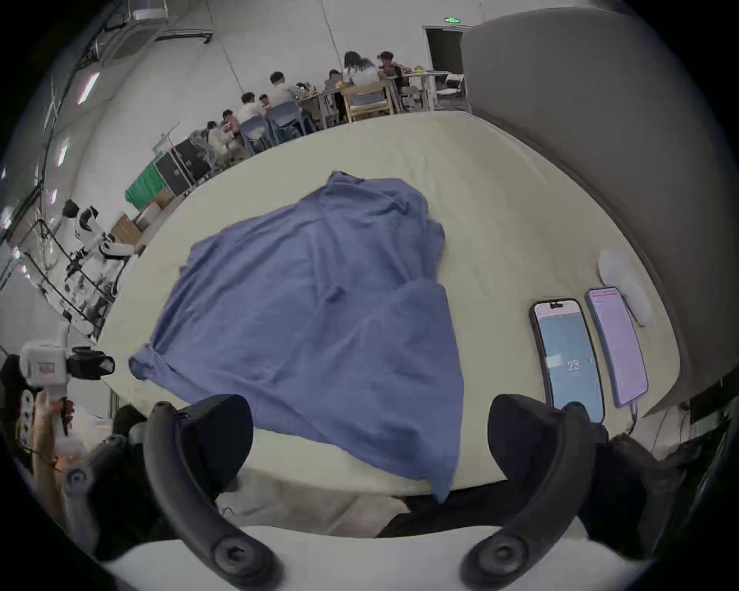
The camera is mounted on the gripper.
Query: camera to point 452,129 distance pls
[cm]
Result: 63.5 cm
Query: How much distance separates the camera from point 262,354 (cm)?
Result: 26.5 cm
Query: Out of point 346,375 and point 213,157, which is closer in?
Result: point 346,375
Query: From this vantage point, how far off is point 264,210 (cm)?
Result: 52.1 cm
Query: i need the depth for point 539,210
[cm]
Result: 31.1 cm
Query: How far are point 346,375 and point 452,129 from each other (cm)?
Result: 89.4 cm
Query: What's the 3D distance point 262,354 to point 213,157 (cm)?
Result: 422.8 cm
